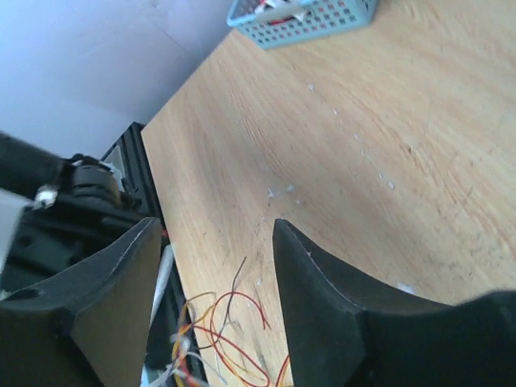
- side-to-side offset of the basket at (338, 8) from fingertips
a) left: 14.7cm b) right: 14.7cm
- b)
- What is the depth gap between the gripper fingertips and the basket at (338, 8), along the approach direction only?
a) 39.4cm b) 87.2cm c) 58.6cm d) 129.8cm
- a)
